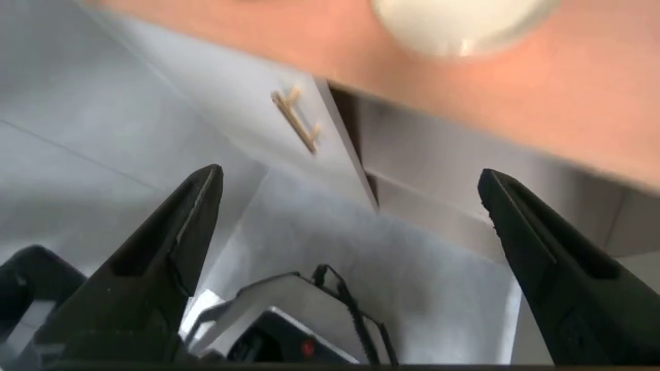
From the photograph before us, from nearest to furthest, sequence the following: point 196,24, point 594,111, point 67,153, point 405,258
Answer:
point 594,111, point 196,24, point 67,153, point 405,258

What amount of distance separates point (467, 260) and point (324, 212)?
413 mm

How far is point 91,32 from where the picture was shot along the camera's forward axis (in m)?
0.594

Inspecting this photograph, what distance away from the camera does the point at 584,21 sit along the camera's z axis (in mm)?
271

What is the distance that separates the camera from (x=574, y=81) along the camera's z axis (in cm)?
26.2

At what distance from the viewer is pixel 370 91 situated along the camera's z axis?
0.316 metres

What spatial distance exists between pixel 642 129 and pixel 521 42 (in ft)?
0.359

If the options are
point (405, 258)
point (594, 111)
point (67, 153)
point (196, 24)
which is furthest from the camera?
point (405, 258)

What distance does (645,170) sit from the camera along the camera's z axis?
236 mm

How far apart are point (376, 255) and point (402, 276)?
89 mm

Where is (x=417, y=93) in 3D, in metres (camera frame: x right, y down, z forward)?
(0.079, -0.081, 0.301)

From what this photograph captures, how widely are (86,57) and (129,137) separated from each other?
0.606ft

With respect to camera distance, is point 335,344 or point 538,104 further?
point 335,344

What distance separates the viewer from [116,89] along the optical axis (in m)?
0.669

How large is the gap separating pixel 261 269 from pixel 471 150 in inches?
27.99

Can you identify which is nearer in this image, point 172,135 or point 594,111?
point 594,111

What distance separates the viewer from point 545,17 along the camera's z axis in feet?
0.887

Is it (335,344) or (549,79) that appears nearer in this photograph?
(549,79)

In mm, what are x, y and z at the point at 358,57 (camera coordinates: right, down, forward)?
(29, -124, 329)

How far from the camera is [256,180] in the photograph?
1.083 metres

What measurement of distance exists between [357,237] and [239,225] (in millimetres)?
392

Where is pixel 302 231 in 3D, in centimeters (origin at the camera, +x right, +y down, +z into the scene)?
(-7.9, 14.3, 101.6)

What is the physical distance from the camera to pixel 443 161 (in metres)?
0.609
